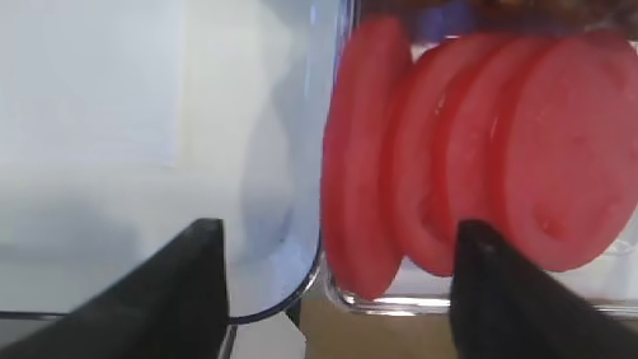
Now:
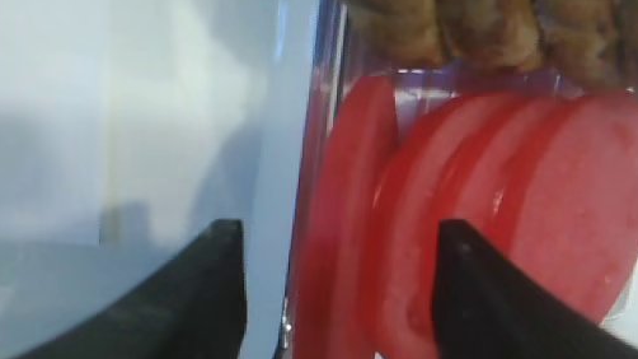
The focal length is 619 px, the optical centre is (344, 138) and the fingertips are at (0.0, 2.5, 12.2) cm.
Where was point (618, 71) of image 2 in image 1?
[585, 0]
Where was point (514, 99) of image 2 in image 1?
[507, 38]
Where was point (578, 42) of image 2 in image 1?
out of view
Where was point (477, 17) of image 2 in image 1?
out of view
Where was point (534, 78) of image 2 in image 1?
[525, 19]
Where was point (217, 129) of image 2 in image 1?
[269, 74]
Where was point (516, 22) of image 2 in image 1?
out of view
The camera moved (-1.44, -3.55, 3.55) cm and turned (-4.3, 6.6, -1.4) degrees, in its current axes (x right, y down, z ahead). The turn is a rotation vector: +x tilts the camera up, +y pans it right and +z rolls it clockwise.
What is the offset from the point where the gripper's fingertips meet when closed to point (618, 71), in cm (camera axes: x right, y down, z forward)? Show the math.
Match in image 1: (585, 0)
Lens distortion: small
With the camera's turn undone = (585, 0) rotated by (4.3, -6.6, 1.4) degrees = (514, -39)
Shift in y = -39 - 71 = -110 px
Pixels from centre = -39 - 138 = -177 px
Depth = (focal length · move down - pixels from centre · move ahead) / shift = (619 · (-3.55) - (-177) · 3.55) / (-110) = (-2197.45 - (-628.35)) / (-110) = -1569.1 / (-110) = 14.3 cm
Right of the camera = (x - centre x) · depth / focal length = (618 - 344) · 14.3 / 619 = 6.3 cm
Down from the camera = (y - centre y) · depth / focal length = (71 - 138) · 14.3 / 619 = -1.5 cm
From the fingertips = (right, down, depth) - fingertips = (6.3, -1.5, 14.3) - (0.0, 2.5, 12.2) = (6.3, -4.0, 2.1) cm
If I closed now, would that point be between the fingertips? no
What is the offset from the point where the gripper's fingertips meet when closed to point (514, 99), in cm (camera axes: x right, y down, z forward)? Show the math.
Match in image 1: (507, 38)
Lens distortion: small
With the camera's turn undone = (507, 38) rotated by (4.3, -6.6, 1.4) degrees = (437, -4)
Shift in y = -4 - 99 = -103 px
Pixels from centre = -4 - 138 = -142 px
Depth = (focal length · move down - pixels from centre · move ahead) / shift = (619 · (-3.55) - (-142) · 3.55) / (-103) = (-2197.45 - (-504.1)) / (-103) = -1693.35 / (-103) = 16.4 cm
Right of the camera = (x - centre x) · depth / focal length = (514 - 344) · 16.4 / 619 = 4.5 cm
Down from the camera = (y - centre y) · depth / focal length = (99 - 138) · 16.4 / 619 = -1.0 cm
From the fingertips = (right, down, depth) - fingertips = (4.5, -1.0, 16.4) - (0.0, 2.5, 12.2) = (4.5, -3.5, 4.2) cm
If I closed now, would that point be between the fingertips? no
